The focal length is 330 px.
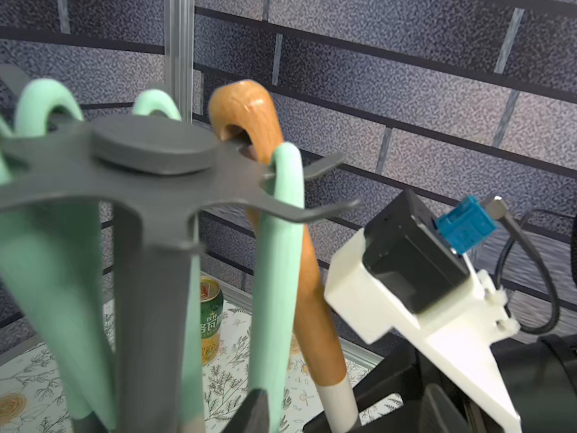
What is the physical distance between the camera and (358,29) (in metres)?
0.464

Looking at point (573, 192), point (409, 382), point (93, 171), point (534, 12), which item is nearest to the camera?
point (93, 171)

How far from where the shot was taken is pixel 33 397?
465 mm

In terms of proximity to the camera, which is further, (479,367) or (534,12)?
(534,12)

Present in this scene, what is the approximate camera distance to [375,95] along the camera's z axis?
0.479 metres

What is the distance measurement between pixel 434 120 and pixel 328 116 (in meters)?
0.165

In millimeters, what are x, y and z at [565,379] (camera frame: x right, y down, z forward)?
(115, 64, 122)

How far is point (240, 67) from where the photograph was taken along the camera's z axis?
581 millimetres

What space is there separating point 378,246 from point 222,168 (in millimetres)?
58

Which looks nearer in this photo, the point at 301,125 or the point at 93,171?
the point at 93,171

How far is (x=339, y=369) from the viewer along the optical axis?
5.95 inches

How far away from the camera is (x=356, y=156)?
52.6cm

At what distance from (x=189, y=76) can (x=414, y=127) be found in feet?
1.344

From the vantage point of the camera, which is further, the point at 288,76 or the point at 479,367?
the point at 288,76

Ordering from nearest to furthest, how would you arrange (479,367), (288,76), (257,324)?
(257,324), (479,367), (288,76)

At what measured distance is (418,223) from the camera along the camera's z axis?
0.351 feet

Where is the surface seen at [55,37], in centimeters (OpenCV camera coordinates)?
(-29.2, -21.5, 47.6)

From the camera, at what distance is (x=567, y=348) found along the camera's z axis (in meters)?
0.130

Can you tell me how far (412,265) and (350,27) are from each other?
45.1cm

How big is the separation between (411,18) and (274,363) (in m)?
0.467

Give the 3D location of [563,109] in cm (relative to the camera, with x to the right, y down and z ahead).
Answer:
(34.7, -12.7, 36.9)

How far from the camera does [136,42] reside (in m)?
0.565

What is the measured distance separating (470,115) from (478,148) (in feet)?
0.147
